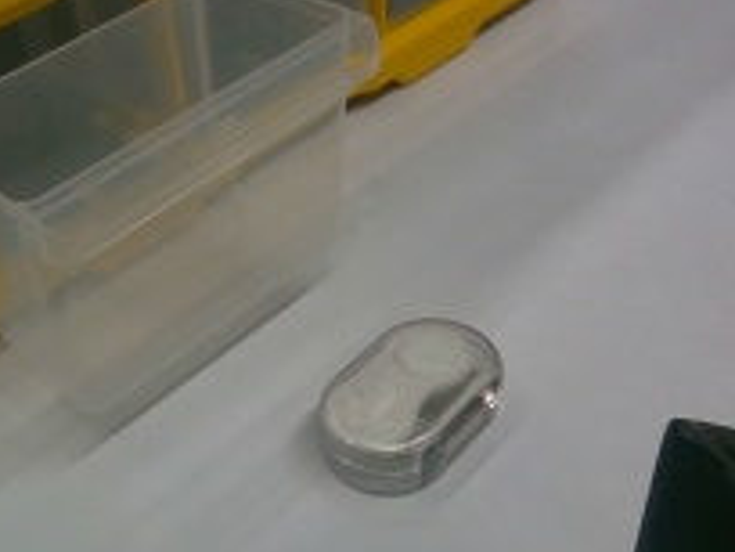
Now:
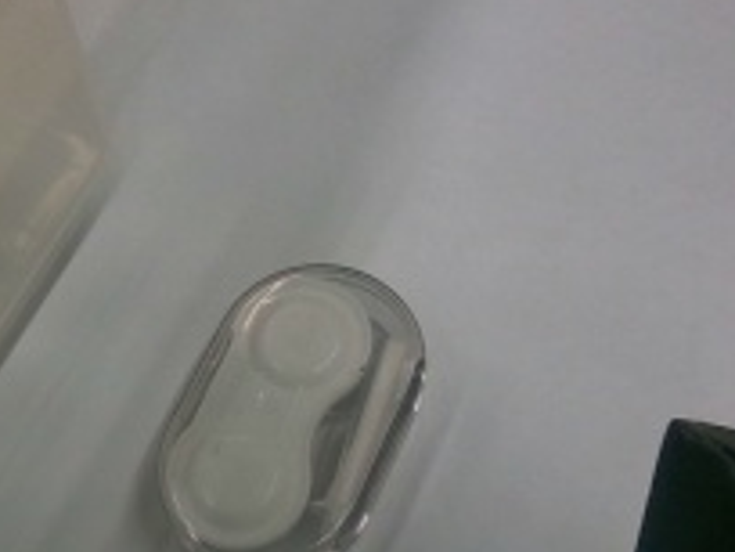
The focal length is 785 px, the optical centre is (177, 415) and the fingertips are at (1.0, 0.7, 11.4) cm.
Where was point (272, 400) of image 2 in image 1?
[401, 380]
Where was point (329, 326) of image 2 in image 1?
[445, 351]
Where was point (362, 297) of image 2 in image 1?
[471, 343]
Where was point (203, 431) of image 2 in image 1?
[355, 385]
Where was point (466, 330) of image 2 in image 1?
[536, 392]
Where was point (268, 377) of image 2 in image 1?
[401, 368]
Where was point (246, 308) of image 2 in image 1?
[397, 333]
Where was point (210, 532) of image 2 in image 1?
[346, 435]
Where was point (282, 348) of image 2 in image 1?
[414, 356]
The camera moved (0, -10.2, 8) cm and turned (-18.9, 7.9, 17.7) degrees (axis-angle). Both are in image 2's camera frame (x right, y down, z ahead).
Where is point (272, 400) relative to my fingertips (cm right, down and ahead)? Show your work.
Match in image 1: (401, 380)
Lens distortion: small
Corrected for the turn = (401, 380) rotated by (18.9, -7.9, -17.7) degrees = (239, 60)
Shift in y = 60 − 400 = -340 px
Pixels from centre = 60 − 415 = -355 px
Depth = (focal length × move down − pixels from centre × move ahead) / shift = (785 × (-10.2) − (-355) × 8) / (-340) = (-8007 − (-2840)) / (-340) = -5167 / (-340) = 15.2 cm
Right of the camera = (x − centre x) × depth / focal length = (272 − 177) × 15.2 / 785 = 1.8 cm
Down from the camera = (y − centre y) × depth / focal length = (400 − 415) × 15.2 / 785 = -0.3 cm
Offset = (right, down, depth) − fingertips = (1.8, -0.3, 15.2) − (1.0, 0.7, 11.4) = (0.8, -1.0, 3.8) cm
Would the fingertips close on that exact spot? no
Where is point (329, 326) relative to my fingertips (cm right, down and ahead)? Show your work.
Match in image 1: (445, 351)
Lens distortion: small
Corrected for the turn = (445, 351) rotated by (18.9, -7.9, -17.7) degrees = (275, 14)
Shift in y = 14 − 326 = -312 px
Pixels from centre = 14 − 415 = -401 px
Depth = (focal length × move down − pixels from centre × move ahead) / shift = (785 × (-10.2) − (-401) × 8) / (-312) = (-8007 − (-3208)) / (-312) = -4799 / (-312) = 15.4 cm
Right of the camera = (x − centre x) × depth / focal length = (329 − 177) × 15.4 / 785 = 3.0 cm
Down from the camera = (y − centre y) × depth / focal length = (326 − 415) × 15.4 / 785 = -1.7 cm
Offset = (right, down, depth) − fingertips = (3.0, -1.7, 15.4) − (1.0, 0.7, 11.4) = (2.0, -2.4, 4.0) cm
Would the fingertips close on that exact spot? no
